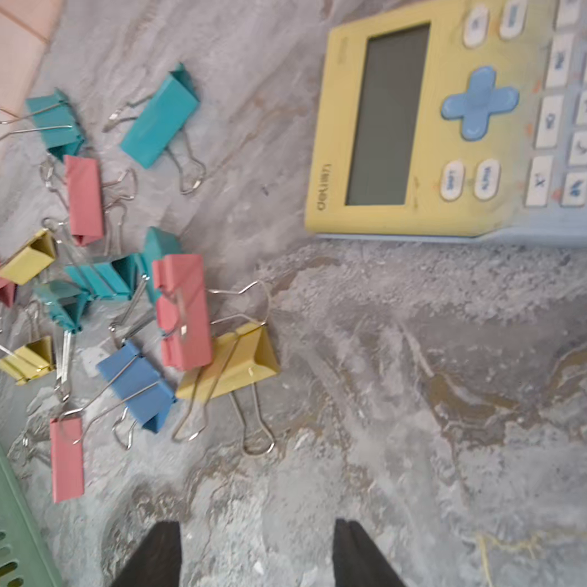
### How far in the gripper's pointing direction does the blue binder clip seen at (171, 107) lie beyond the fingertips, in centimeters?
17.0 cm.

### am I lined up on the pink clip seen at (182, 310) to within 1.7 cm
No.

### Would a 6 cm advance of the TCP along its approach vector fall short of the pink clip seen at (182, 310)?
Yes.

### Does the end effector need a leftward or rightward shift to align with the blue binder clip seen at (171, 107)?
Left.

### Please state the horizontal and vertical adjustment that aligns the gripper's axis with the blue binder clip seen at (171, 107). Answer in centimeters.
Left 5.0 cm / up 9.7 cm.

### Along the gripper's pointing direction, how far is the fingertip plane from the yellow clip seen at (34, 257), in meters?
0.212 m.

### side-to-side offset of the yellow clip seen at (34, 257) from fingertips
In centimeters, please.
Left 17.3 cm.

